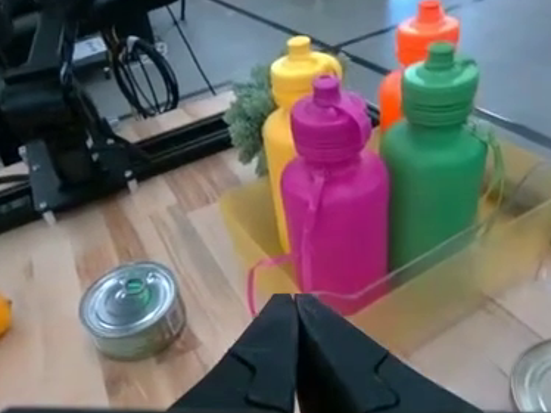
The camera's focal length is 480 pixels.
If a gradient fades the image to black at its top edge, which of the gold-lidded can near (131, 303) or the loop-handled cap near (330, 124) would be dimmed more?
the loop-handled cap
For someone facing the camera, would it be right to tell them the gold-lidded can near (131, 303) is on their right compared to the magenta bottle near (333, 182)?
yes
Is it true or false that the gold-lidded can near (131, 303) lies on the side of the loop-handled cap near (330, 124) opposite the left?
false
